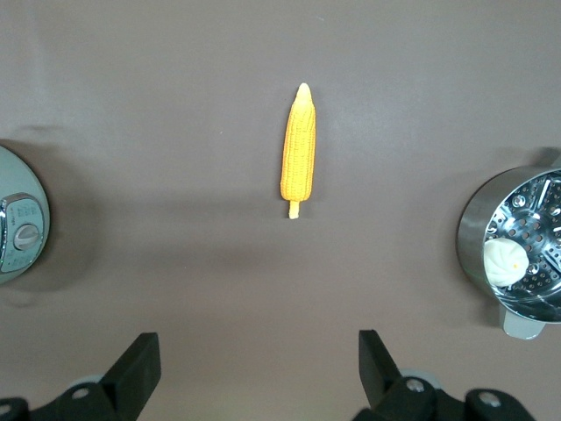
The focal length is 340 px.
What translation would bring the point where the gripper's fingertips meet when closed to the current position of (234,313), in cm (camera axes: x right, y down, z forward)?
(-7.6, 12.3, 44.6)

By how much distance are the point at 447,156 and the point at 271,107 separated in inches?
11.80

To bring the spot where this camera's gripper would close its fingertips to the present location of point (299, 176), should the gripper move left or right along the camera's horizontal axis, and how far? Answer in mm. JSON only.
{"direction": "right", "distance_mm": 37}

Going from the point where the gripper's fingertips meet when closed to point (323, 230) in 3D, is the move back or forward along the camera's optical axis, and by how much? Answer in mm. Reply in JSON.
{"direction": "forward", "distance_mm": 417}

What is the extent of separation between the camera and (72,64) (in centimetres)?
54.5

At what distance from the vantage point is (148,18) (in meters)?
0.530

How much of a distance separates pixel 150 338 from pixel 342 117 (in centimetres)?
47.3

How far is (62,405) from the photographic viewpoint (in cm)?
9.8

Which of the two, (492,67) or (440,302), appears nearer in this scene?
(492,67)

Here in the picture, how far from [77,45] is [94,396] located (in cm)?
60.9

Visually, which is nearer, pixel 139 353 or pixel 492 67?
pixel 139 353

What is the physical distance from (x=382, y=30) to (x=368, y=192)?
0.836ft

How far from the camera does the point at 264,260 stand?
592 mm

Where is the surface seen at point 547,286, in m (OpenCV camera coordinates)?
(0.459, 0.129, 0.582)

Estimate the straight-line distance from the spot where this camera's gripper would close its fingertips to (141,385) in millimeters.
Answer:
55

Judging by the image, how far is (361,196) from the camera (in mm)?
570

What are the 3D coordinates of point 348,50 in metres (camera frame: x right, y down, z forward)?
(0.104, -0.254, 0.531)

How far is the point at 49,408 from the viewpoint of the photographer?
0.104m

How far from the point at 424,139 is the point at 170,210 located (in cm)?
44.1

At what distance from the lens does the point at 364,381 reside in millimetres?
142

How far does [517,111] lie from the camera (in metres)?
0.540

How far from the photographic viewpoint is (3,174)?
0.494 metres

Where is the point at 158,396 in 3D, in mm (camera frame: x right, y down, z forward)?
(-237, 351, 641)

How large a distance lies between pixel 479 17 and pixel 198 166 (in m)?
0.500

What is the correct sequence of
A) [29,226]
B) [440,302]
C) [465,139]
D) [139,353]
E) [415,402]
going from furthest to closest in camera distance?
[440,302] → [465,139] → [29,226] → [139,353] → [415,402]

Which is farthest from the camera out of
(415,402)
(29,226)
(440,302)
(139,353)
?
(440,302)

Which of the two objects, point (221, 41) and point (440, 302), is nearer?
point (221, 41)
